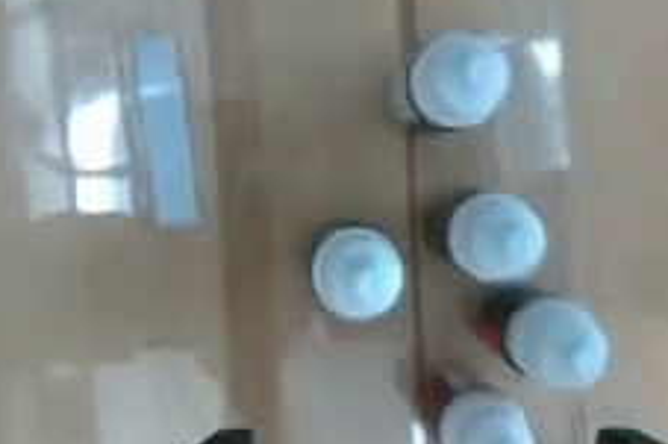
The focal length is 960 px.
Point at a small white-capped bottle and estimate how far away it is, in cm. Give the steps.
Position in the image: (492, 230)
Endpoints: (445, 236), (545, 236)
Size in the image = 545 - 445 = 100 px
True size ~ 2.0 cm
Depth = focal length * true size / size in the image = 960 * 2.0 / 100 = 19.2 cm
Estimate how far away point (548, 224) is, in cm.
22.8
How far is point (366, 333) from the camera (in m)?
0.226
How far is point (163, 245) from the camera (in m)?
0.217
